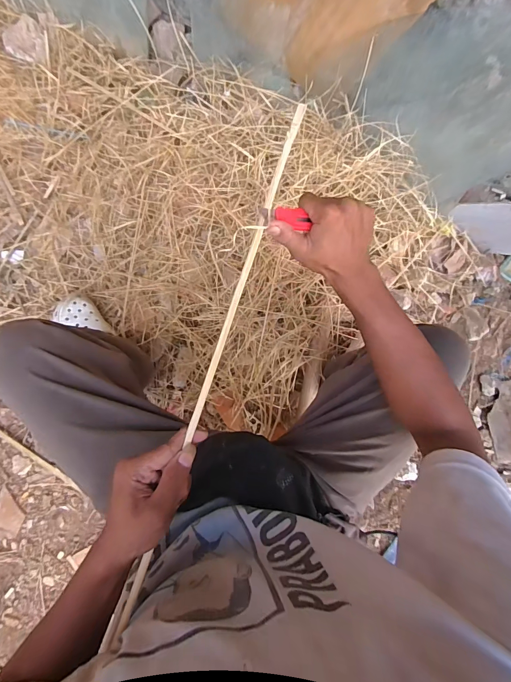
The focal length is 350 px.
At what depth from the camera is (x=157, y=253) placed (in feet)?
2.917

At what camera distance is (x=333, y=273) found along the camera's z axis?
0.404 m

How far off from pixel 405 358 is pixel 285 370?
0.471m

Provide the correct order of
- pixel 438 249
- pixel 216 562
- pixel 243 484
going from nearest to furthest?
pixel 216 562
pixel 243 484
pixel 438 249

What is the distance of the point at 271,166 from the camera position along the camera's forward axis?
0.887 meters

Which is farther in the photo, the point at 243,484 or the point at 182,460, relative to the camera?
the point at 243,484

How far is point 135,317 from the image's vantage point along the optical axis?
88.7cm

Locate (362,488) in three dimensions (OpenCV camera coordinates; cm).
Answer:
(15.5, 21.4, 51.1)

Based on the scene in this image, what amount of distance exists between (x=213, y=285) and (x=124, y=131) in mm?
480

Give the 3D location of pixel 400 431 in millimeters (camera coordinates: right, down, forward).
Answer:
(198, 123, 481)

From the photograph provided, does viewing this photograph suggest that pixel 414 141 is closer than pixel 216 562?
No

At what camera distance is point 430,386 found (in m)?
0.404

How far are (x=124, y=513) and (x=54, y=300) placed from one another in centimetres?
74.7

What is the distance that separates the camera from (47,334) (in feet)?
1.473

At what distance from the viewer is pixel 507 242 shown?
93.2cm

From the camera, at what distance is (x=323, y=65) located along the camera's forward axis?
860 millimetres

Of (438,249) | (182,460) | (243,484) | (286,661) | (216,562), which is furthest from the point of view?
(438,249)

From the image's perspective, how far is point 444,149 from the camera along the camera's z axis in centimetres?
82.3

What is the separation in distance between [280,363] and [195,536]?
19.20 inches

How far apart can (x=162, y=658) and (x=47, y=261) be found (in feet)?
2.946

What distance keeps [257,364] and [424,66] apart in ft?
2.487

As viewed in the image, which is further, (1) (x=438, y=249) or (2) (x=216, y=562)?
(1) (x=438, y=249)

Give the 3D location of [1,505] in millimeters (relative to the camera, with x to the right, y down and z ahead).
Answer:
(-602, 388, 833)
